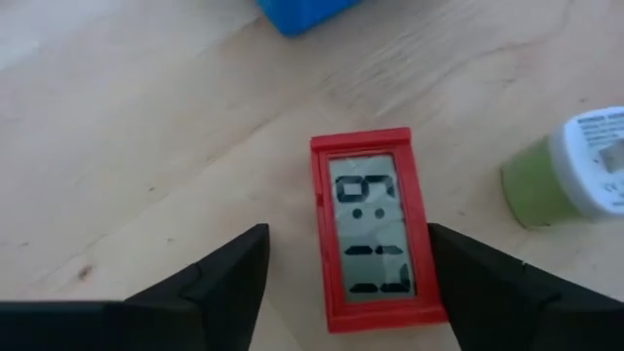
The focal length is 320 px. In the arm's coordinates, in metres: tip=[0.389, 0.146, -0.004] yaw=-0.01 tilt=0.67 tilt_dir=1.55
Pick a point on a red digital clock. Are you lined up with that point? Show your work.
Red digital clock: at (375, 229)
Where the gripper would land, going straight down: (343, 234)
Offset right in the image: about 0.007 m
Offset up in the image: about -0.002 m
Image right, in the arm's axes = (cos(yaw), sin(yaw)) = (cos(-0.01), sin(-0.01)) = (1.000, -0.010)
Image up, in the arm's axes = (-sin(yaw), cos(yaw)) = (0.010, 1.000)
Move = offset right * image right + offset up * image up = 0.007 * (1.000, -0.010) + (-0.002) * (0.010, 1.000) = (0.007, -0.002) m
Goal = tip + move = (0.389, 0.146) + (0.007, -0.002) = (0.396, 0.144) m
Length of the move = sqrt(0.007^2 + (-0.002)^2) = 0.007 m
Lined up (within 0.02 m)? 0.007 < 0.02, so yes
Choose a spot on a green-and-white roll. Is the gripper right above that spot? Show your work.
Green-and-white roll: at (570, 170)
Where the gripper would land, going straight down: (343, 234)
Offset right in the image: about 0.059 m
Offset up in the image: about 0.013 m
Image right, in the arm's axes = (cos(yaw), sin(yaw)) = (cos(-0.01), sin(-0.01)) = (1.000, -0.010)
Image up, in the arm's axes = (-sin(yaw), cos(yaw)) = (0.010, 1.000)
Move = offset right * image right + offset up * image up = 0.059 * (1.000, -0.010) + 0.013 * (0.010, 1.000) = (0.059, 0.012) m
Goal = tip + move = (0.389, 0.146) + (0.059, 0.012) = (0.448, 0.158) m
Length of the move = sqrt(0.059^2 + 0.012^2) = 0.060 m
Lined up (within 0.02 m)? 0.060 >= 0.02, so no
